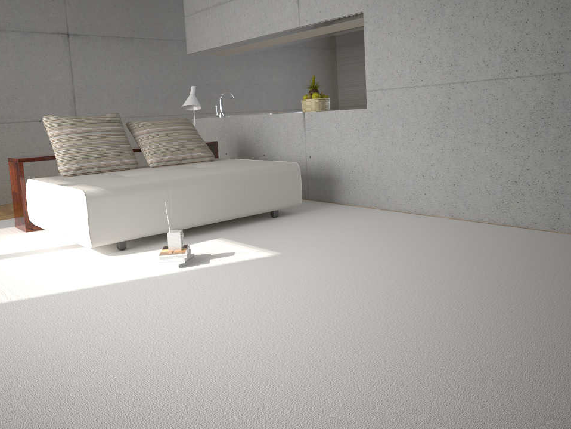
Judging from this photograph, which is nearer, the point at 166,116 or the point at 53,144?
the point at 53,144

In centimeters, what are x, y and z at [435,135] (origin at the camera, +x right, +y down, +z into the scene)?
(134, -71, 468)

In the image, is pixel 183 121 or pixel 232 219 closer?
pixel 232 219

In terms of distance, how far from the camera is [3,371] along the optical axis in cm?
225

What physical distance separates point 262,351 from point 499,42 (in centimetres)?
319

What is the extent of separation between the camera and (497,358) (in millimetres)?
2118

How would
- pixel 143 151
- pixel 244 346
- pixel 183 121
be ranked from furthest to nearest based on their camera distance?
1. pixel 183 121
2. pixel 143 151
3. pixel 244 346

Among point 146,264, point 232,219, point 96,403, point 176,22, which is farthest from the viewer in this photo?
point 176,22

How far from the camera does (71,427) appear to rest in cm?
182

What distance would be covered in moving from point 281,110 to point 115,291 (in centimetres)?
735

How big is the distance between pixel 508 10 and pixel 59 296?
149 inches

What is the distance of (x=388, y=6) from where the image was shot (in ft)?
15.8

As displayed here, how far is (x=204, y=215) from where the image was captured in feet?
14.9

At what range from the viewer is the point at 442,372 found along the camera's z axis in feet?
6.68

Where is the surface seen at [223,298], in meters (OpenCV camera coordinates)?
(-0.34, 0.46, 2.97)

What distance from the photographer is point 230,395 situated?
1.96 m

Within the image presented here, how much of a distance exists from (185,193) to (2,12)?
455 centimetres

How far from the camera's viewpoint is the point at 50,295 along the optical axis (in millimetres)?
3204

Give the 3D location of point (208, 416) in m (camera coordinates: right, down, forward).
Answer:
(-0.26, 0.67, 1.83)

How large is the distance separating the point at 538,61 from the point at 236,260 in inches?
106

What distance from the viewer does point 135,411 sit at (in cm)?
189

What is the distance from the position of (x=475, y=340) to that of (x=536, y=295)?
27.1 inches

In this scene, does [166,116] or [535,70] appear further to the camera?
[166,116]
